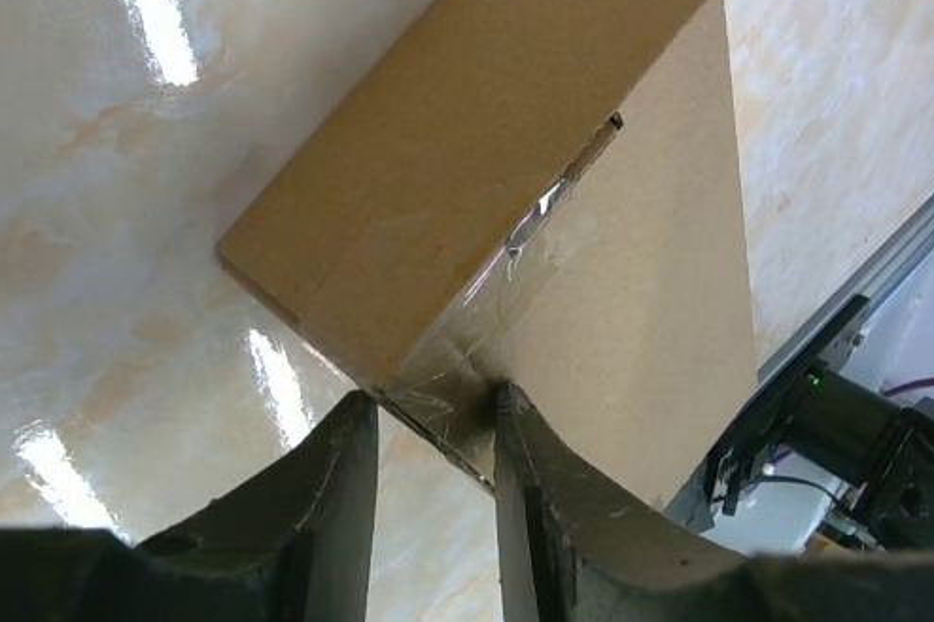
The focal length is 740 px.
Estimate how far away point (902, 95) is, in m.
0.404
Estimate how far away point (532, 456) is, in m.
0.104
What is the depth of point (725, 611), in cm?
3.6
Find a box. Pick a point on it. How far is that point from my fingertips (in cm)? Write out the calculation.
Where the fingertips would meet: pixel (430, 404), depth ≈ 14.9 cm
Box: pixel (515, 205), depth ≈ 12.1 cm
Ahead = object depth − fingertip depth = 12.1 − 14.9 = -2.8 cm
Right of the fingertips ≈ 1.4 cm
Down from the fingertips ≈ -3.6 cm
Total distance = √(ahead² + right² + down²) = √((-2.8)² + 1.4² + (-3.6)²) = 4.8 cm
